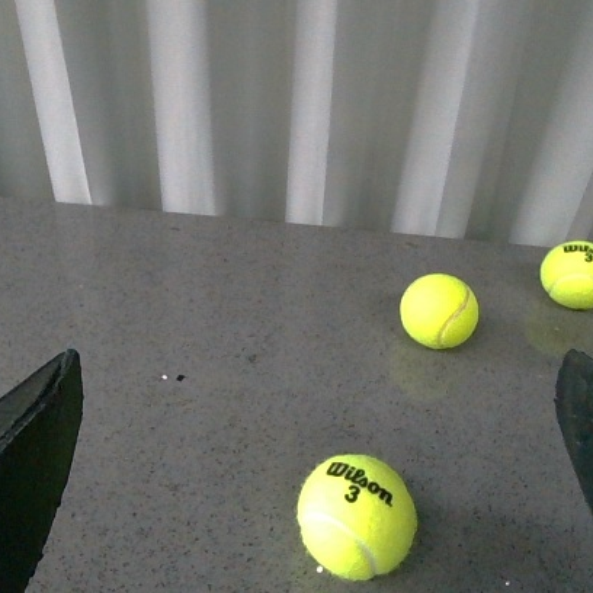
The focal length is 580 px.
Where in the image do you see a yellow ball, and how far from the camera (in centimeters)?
(355, 516), 32 centimetres
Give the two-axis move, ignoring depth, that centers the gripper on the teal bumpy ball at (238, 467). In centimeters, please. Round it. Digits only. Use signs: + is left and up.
no teal bumpy ball in this image
